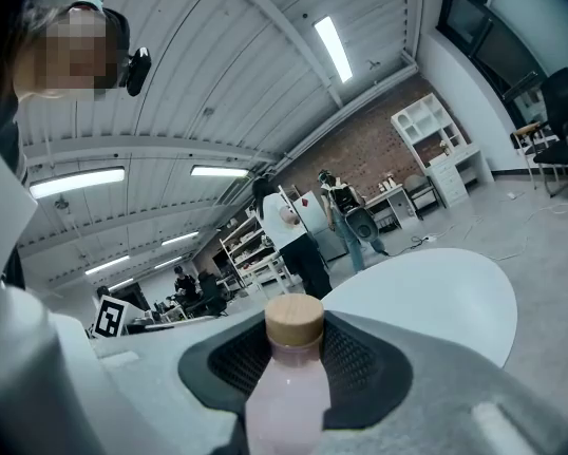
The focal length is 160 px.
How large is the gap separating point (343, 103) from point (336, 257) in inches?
129.72

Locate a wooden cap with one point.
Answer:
(294,324)

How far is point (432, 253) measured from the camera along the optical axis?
34.7 centimetres

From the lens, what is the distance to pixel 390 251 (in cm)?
196.7

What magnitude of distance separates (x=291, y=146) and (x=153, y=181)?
10.203 feet

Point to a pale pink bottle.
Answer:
(283, 400)

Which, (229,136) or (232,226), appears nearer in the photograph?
(229,136)

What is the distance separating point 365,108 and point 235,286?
6.56 meters

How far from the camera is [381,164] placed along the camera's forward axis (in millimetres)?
2795

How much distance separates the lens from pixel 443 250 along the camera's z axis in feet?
1.04

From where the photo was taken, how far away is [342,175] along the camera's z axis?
329.2 cm

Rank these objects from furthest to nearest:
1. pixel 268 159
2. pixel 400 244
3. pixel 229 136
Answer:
pixel 268 159 > pixel 229 136 > pixel 400 244

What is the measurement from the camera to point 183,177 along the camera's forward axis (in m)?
2.79

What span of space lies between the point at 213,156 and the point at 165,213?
70.39 inches

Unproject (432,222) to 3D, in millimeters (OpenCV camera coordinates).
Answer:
(2245, -100, 1856)

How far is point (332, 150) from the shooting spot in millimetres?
3277

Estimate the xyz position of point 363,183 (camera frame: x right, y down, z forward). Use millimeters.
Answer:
(1673, -957, 3084)

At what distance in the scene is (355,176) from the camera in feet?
10.32

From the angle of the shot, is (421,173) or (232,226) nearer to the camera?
(421,173)
